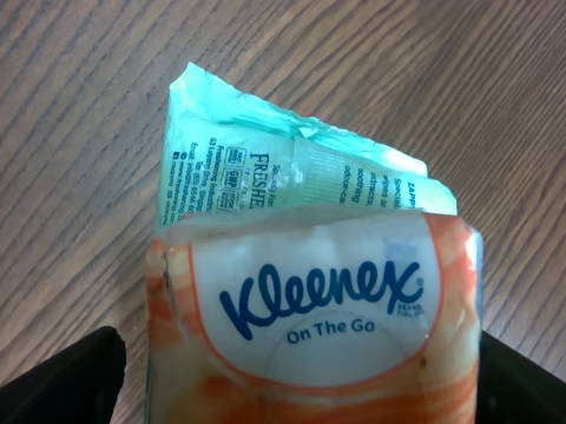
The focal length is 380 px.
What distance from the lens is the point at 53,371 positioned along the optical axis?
0.225 ft

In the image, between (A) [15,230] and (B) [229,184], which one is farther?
(A) [15,230]

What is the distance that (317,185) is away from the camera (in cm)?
8.2

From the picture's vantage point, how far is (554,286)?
8.30 inches

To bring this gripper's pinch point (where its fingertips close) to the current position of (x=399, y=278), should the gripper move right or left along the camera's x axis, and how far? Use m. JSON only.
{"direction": "right", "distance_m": 0.018}

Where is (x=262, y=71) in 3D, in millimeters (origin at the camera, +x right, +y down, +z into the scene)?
(-10, -70, 191)

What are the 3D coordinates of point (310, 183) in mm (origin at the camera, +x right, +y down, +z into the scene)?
(6, -6, 83)

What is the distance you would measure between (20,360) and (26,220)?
0.066m

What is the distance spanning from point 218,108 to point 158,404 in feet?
0.206

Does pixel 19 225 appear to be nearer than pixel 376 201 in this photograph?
No

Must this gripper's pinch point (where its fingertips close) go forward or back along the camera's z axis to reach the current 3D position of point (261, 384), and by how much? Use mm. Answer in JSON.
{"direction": "back", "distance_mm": 37}

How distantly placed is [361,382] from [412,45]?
0.190 meters

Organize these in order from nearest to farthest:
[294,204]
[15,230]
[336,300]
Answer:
1. [336,300]
2. [294,204]
3. [15,230]

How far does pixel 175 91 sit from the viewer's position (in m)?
0.093

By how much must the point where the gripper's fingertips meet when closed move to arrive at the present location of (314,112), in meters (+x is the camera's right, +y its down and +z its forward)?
(0.016, -0.085, 0.099)

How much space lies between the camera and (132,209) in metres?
0.184

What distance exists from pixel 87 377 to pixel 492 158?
20.9 centimetres

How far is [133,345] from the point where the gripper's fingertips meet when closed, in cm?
11.9

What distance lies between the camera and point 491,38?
0.205m

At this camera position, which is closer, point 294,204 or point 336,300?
point 336,300

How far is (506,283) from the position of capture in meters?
0.207

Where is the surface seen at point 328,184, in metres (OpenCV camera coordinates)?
(0.010, -0.006, 0.083)

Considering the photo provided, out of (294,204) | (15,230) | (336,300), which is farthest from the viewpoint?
(15,230)

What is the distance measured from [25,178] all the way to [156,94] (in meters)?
0.072

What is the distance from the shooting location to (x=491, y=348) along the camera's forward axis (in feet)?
0.251

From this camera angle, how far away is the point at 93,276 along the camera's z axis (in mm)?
182

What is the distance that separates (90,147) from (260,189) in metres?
0.134
